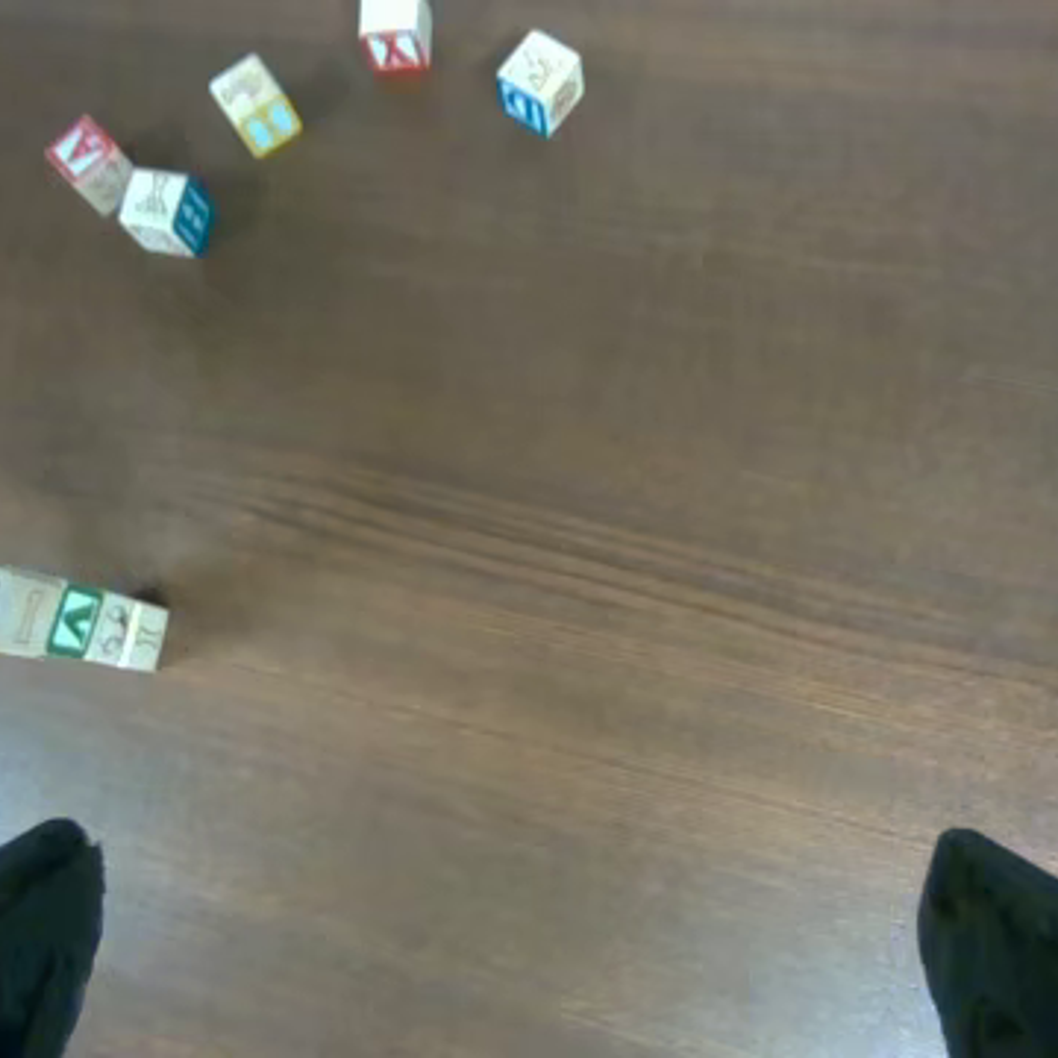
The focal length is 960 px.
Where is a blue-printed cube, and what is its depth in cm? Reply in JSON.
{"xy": [166, 216], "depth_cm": 47.8}
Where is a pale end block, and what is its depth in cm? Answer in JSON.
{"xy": [545, 74], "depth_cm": 46.8}
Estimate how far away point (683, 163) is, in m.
0.480
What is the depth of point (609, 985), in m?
0.399
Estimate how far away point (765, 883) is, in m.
0.400
